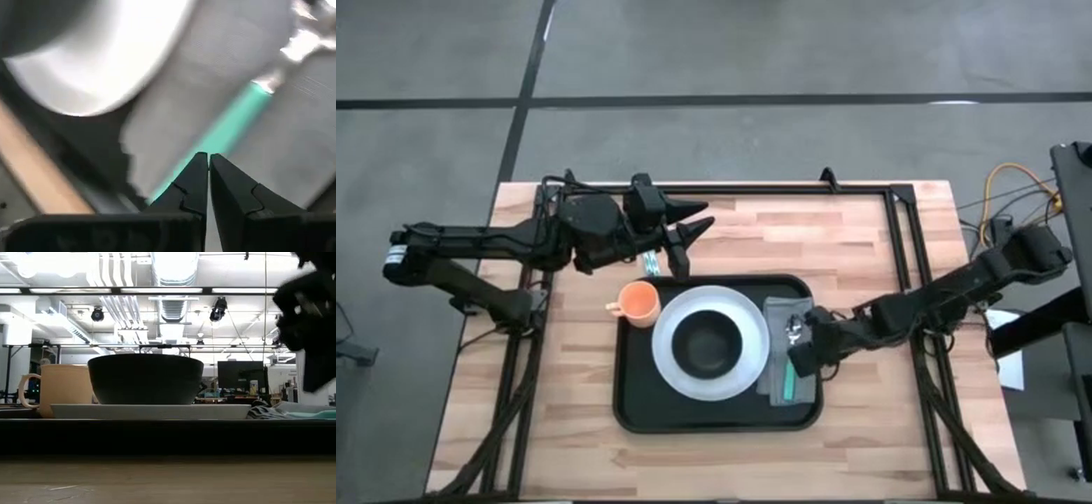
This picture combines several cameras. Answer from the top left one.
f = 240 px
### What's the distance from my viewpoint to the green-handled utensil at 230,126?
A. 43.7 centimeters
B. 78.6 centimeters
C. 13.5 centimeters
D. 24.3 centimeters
C.

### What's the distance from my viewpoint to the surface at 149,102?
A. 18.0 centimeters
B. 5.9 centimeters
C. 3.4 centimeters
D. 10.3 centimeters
A.

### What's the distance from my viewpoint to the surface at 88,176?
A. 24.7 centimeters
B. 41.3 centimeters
A.

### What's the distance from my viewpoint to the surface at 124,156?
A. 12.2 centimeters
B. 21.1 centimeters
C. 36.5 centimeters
B.

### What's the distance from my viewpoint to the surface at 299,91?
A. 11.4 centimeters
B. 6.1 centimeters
A.

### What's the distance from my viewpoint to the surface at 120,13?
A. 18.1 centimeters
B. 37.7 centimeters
A.

